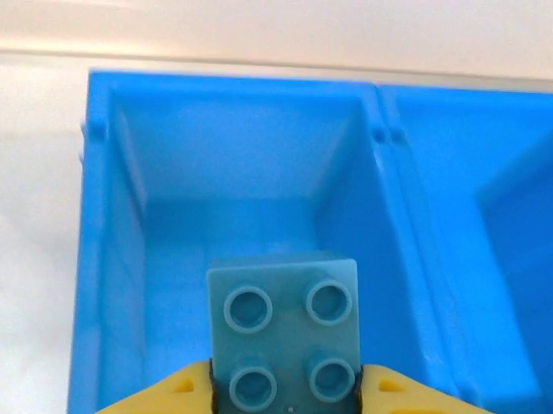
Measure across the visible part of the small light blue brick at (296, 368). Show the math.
Real size ≈ 3.1 cm
Edges: (213, 372), (360, 366)
Apparent size = √((360 - 213)² + (372 - 366)²) = 147 px
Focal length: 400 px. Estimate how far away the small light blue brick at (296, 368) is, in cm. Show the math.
Depth = focal length · real size / apparent size = 400 · 3.1 / 147 = 8.4 cm
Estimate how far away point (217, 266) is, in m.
0.083
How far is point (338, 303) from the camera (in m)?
0.083
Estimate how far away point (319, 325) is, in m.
0.083
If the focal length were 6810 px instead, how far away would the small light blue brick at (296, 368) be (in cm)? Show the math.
Depth = focal length · real size / apparent size = 6810 · 3.1 / 147 = 143.6 cm
